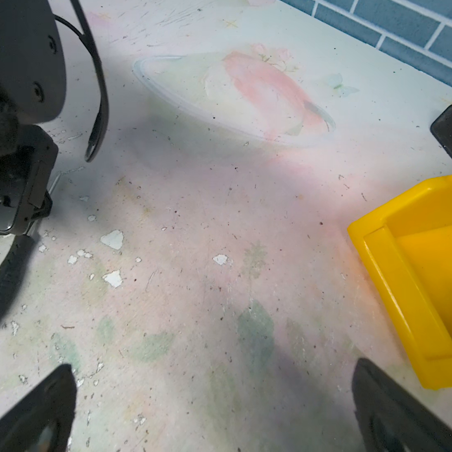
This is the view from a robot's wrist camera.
* **tool tip to the screwdriver along axis:** 12 cm
* **the screwdriver lateral displacement:** left: 16 cm
